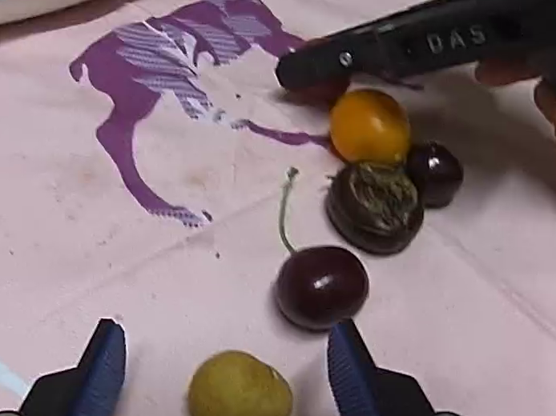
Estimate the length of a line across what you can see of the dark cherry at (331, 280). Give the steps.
Physical span ≈ 2.9 cm
Edge pixels: (279, 307), (362, 265)
Span in the image = √((362 − 279)² + (307 − 265)²) = 93 px
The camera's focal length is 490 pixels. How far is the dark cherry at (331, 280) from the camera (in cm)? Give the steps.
Distance = focal length × physical span / span in the image = 490 × 2.9 / 93 = 15.3 cm
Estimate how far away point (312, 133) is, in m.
0.22
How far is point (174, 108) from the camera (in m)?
0.23
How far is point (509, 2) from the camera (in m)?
0.13
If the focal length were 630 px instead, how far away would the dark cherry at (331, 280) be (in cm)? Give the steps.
Distance = focal length × physical span / span in the image = 630 × 2.9 / 93 = 19.6 cm
